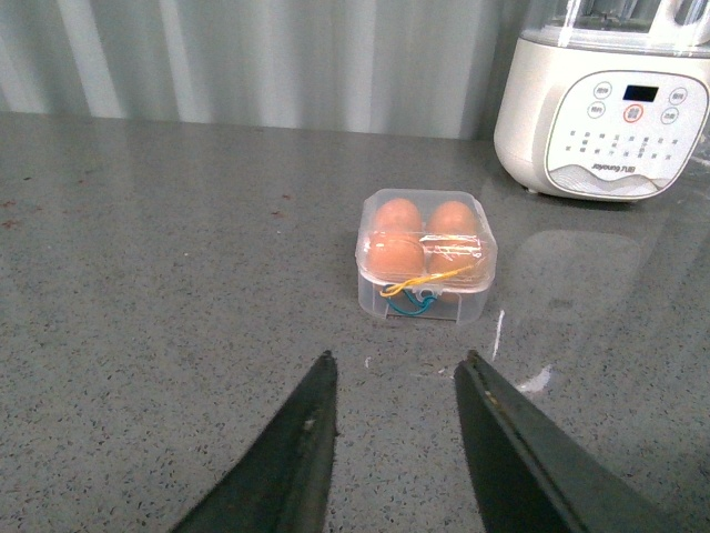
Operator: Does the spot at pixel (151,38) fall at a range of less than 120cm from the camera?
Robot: yep
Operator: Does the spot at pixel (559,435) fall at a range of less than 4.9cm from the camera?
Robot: nope
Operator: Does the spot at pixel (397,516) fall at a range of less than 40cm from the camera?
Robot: yep
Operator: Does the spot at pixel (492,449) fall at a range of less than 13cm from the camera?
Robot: yep
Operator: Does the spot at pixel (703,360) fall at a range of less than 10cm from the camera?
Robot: nope
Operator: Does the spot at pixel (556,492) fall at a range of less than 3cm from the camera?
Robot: nope
